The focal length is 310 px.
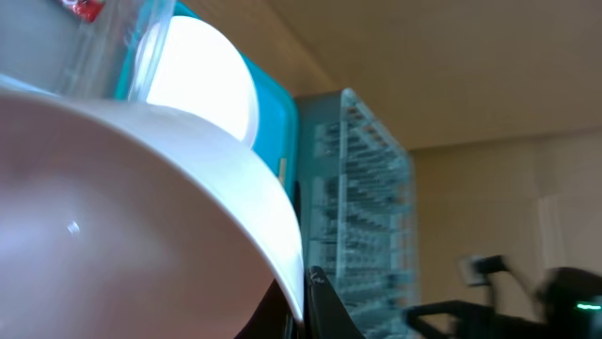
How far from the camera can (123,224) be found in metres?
0.137

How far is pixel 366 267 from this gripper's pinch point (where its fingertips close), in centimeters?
69.7

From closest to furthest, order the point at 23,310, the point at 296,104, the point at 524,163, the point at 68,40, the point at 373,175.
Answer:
the point at 23,310
the point at 68,40
the point at 296,104
the point at 373,175
the point at 524,163

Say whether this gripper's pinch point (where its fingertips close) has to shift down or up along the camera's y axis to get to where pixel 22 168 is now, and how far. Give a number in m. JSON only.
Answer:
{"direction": "up", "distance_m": 0.035}

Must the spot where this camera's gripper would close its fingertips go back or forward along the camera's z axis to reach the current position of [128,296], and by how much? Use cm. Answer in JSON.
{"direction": "forward", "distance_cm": 4.0}

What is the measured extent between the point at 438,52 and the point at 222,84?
460mm

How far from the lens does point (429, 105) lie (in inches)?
32.15

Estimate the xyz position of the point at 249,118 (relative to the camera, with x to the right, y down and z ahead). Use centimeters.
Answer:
(-7.7, -7.8, 45.3)

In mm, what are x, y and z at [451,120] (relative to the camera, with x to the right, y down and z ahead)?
(430, -145, 873)

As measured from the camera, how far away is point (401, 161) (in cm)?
92.2

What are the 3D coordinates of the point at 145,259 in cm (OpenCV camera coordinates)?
(-7.3, 4.1, 14.1)

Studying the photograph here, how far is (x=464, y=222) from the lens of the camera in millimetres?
1039

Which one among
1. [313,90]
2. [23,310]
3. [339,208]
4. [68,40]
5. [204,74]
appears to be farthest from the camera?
[313,90]

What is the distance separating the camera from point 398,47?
0.626 m

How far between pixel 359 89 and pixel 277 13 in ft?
0.977

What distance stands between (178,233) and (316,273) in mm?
83

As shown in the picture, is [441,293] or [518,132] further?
[441,293]

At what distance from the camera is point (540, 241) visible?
0.924m

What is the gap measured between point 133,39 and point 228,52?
0.436 ft

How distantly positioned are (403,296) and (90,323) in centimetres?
86.9

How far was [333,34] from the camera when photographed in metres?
0.610

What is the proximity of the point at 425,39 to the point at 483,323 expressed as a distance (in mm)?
500

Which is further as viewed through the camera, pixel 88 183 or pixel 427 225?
pixel 427 225

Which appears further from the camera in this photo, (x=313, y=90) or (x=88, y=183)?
(x=313, y=90)

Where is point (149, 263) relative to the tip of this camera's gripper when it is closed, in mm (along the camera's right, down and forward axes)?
(-70, 9, 46)

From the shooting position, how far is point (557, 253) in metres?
0.899

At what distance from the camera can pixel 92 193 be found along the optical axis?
12.8cm
